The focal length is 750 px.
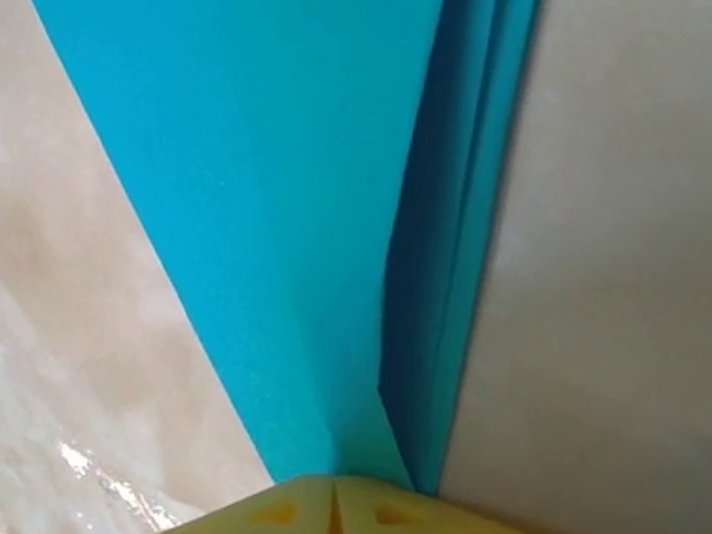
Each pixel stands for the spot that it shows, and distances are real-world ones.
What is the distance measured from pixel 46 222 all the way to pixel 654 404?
0.299 feet

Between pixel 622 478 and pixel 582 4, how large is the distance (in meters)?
0.042

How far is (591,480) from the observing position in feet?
0.235

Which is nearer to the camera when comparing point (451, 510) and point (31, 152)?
point (451, 510)

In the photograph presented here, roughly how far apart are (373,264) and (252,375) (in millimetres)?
26

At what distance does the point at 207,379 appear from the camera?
10.3 centimetres

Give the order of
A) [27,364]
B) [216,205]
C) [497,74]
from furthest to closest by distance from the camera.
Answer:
[27,364]
[216,205]
[497,74]

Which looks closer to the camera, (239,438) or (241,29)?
(241,29)

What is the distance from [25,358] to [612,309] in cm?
10.8

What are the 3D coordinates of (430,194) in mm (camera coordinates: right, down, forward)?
(7, -7, 71)

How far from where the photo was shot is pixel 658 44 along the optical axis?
56 mm

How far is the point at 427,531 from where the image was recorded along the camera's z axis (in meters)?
0.076

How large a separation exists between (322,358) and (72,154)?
4.9 cm

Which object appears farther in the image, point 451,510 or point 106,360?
point 106,360

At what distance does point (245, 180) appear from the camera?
0.085 m

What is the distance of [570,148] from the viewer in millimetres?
62

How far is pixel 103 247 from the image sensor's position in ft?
0.354

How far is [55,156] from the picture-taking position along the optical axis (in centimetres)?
10.8

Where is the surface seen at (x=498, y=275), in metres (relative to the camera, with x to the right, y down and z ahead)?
(0.013, 0.001, 0.070)

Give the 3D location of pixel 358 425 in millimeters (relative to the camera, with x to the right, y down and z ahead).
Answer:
(0, 18, 86)

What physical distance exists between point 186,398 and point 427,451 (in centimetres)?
4.1

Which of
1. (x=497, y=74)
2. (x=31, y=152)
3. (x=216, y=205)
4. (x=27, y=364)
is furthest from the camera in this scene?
(x=27, y=364)

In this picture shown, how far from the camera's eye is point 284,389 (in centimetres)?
9.2
